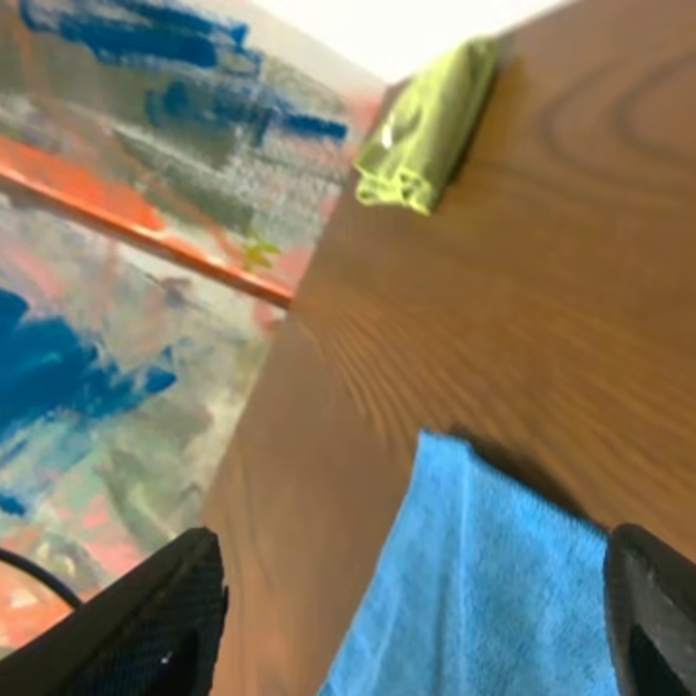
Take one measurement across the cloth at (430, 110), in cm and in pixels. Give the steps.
True span ≈ 14.5 cm
Opposite edges: (384, 203), (463, 46)
Span in pixels = √((463 − 384)² + (203 − 46)²) = 176 px
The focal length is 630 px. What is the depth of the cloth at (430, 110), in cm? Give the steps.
Depth = focal length × true span / span in pixels = 630 × 14.5 / 176 = 51.9 cm
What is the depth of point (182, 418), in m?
1.190
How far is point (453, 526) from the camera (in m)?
0.329
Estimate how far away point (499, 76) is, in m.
0.516
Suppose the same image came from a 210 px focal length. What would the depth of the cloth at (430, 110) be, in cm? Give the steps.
Depth = focal length × true span / span in pixels = 210 × 14.5 / 176 = 17.3 cm
